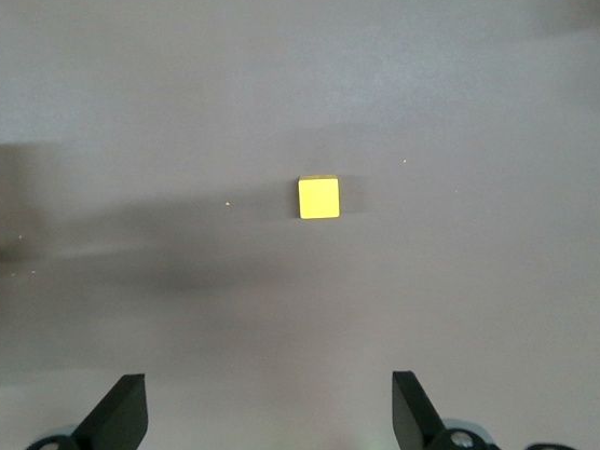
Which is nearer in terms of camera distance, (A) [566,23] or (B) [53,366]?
(A) [566,23]

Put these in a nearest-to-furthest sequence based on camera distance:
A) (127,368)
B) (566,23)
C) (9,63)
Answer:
(566,23) < (9,63) < (127,368)

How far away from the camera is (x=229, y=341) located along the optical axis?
0.631 m

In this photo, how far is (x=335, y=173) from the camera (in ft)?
1.855

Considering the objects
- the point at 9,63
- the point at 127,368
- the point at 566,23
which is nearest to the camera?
the point at 566,23

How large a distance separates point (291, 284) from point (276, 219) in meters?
0.098

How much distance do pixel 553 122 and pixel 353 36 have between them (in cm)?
28.0

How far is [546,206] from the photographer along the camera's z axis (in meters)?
0.562

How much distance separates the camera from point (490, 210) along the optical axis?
56.7cm

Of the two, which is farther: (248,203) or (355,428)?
(355,428)

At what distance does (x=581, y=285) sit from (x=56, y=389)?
81.4 centimetres

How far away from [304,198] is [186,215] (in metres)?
0.178

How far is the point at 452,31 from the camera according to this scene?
518 millimetres

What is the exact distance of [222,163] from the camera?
1.867 feet

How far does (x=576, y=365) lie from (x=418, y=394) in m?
0.633

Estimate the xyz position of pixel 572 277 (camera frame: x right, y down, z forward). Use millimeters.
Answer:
(382, 74, 583)

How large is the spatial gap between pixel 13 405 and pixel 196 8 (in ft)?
2.241

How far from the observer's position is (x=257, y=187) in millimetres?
575

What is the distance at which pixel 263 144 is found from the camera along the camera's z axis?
0.560 m

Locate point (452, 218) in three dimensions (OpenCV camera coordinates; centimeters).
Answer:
(20.9, -0.9, 57.2)

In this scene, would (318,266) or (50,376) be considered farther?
(50,376)

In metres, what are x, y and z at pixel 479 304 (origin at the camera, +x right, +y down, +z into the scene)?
(0.258, 0.115, 0.599)

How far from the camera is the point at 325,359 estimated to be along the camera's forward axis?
630mm
